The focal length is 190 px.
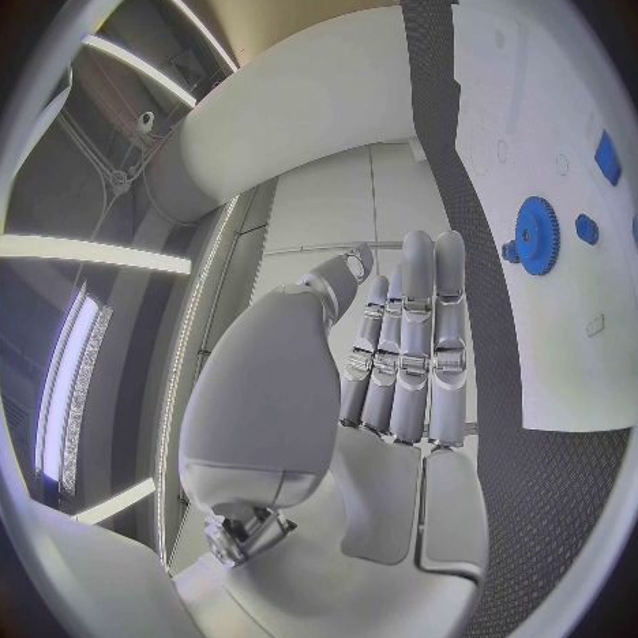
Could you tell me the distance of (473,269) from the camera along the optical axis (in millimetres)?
263

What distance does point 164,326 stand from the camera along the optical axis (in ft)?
4.381

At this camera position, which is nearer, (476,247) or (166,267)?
(476,247)

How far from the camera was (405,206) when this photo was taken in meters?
1.092

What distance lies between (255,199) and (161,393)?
188.4 centimetres

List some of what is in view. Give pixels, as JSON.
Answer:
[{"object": "gear", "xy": [537, 236]}]

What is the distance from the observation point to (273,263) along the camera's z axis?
1.356 meters

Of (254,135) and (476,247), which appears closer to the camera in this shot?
(476,247)

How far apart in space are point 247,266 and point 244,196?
832mm

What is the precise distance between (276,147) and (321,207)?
0.491 m

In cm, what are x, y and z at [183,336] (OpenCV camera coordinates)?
(-114.6, 11.4, 132.8)

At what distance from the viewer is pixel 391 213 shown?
111.7 cm

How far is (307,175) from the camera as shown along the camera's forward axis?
1508mm

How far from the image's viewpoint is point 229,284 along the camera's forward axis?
1.716 m

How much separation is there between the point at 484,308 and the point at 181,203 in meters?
2.107

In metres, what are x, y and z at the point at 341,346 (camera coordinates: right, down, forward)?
(0.114, 0.113, 0.935)

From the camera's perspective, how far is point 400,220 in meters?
1.083

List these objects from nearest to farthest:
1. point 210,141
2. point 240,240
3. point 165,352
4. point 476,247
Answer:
point 476,247 → point 210,141 → point 165,352 → point 240,240
